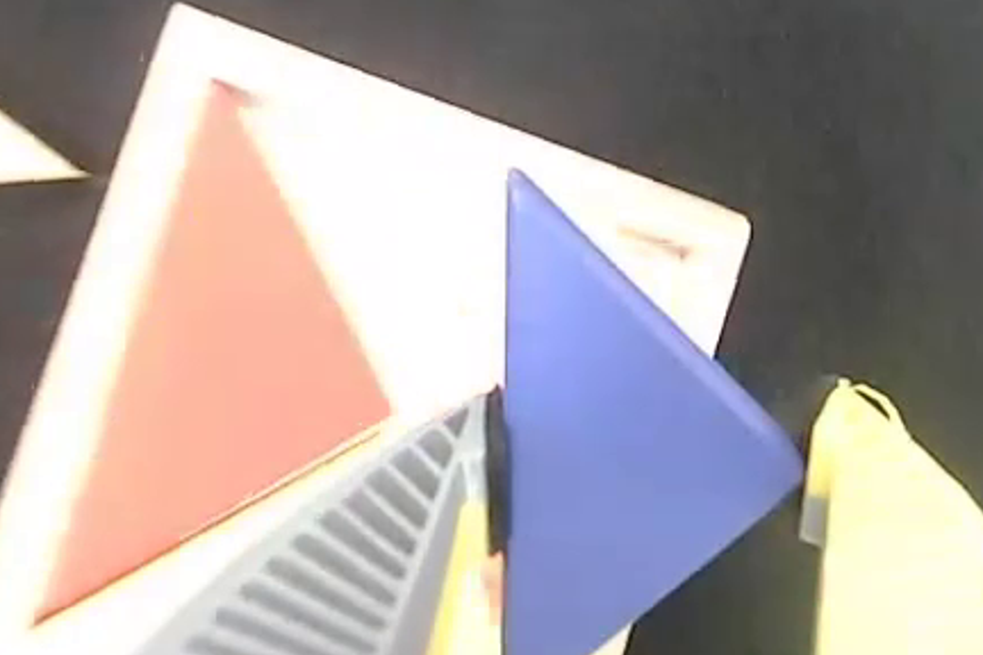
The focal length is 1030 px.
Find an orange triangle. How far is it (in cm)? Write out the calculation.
Pixel: (244, 383)
Edge pixels: (126, 350), (368, 429)
Size in the image = √((368 − 126)² + (429 − 350)²) = 255 px
Real size ≈ 4.6 cm
Distance from the camera = focal length × real size ÷ size in the image = 1030 × 4.6 ÷ 255 = 18.6 cm
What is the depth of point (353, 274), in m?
0.201
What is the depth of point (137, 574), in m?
0.187
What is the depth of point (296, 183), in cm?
19.7
